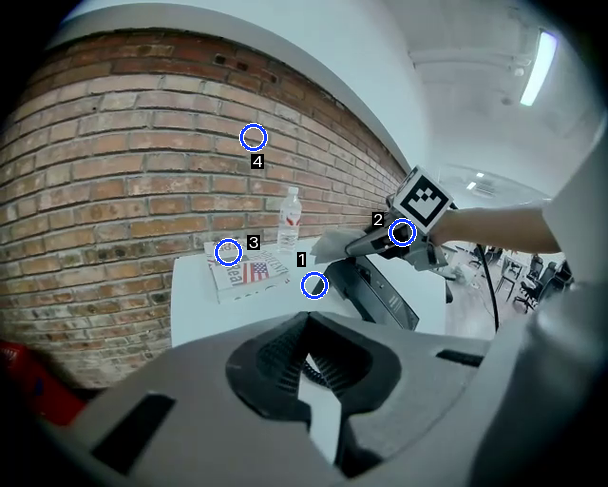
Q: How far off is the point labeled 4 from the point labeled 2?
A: A straight line from the point labeled 2 to the point labeled 4 would be 494 millimeters long.
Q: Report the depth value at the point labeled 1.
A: Looking through the camera, the point labeled 1 is about 353 millimeters away.
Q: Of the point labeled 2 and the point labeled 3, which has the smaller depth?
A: Of the point labeled 3 and the point labeled 2, the one nearer the lens is the point labeled 2.
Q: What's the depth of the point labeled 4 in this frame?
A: The estimated depth of the point labeled 4 from the camera is 391 millimeters.
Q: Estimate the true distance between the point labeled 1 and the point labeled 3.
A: Going straight from the point labeled 1 to the point labeled 3 covers 254 millimeters.
